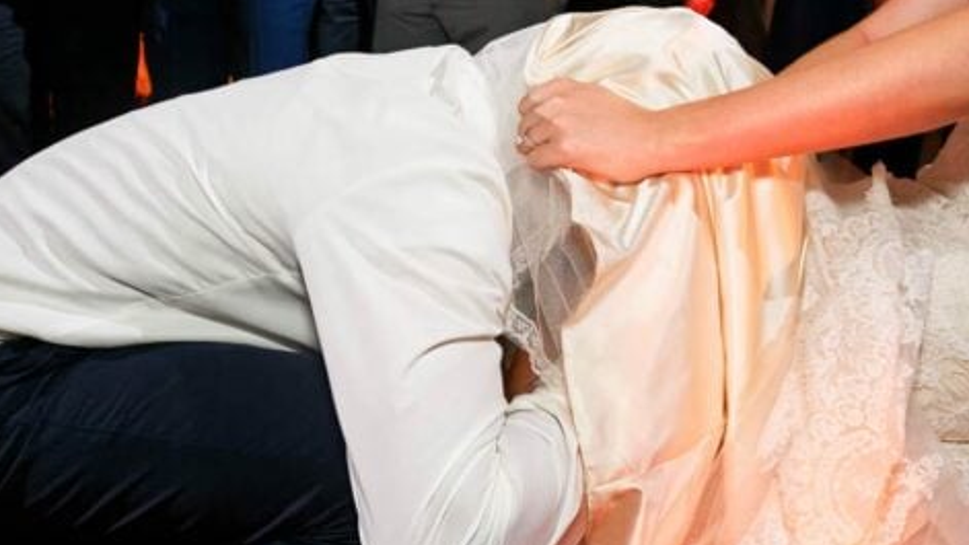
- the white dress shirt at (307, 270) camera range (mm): 1141
